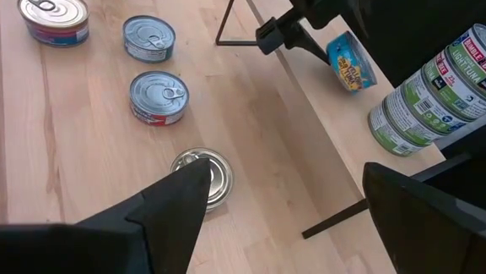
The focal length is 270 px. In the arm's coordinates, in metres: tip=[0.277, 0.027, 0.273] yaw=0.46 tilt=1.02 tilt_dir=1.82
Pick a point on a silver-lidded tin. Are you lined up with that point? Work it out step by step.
Silver-lidded tin: at (159, 90)
Where the gripper would land if lowered vertically: (196, 271)
Offset right in the image ≈ -0.097 m
Offset up in the image ≈ 0.238 m
Image right, in the arm's axes = (cos(yaw), sin(yaw)) = (cos(0.46), sin(0.46)) = (0.896, 0.444)
Image up, in the arm's axes = (-sin(yaw), cos(yaw)) = (-0.444, 0.896)
Move = offset right × image right + offset up × image up = -0.097 × (0.896, 0.444) + 0.238 × (-0.444, 0.896) = (-0.193, 0.170) m
Target = tip + move = (0.277, 0.027) + (-0.193, 0.170) = (0.084, 0.197) m
Length of the move = √((-0.193)² + 0.170²) = 0.257 m
Lined up (within 0.02 m)? 0.257 ≥ 0.02, so no
